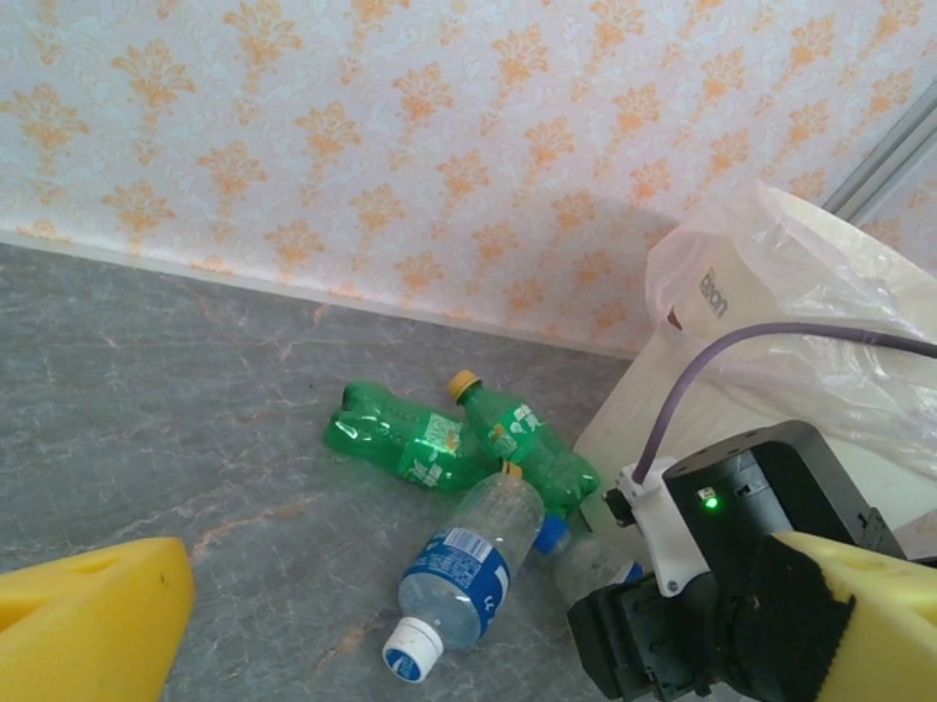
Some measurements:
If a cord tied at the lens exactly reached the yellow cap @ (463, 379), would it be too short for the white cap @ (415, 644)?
no
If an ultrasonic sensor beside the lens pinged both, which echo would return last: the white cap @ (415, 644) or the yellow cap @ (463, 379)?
the yellow cap
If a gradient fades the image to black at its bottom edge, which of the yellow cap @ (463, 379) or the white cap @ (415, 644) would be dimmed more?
the white cap
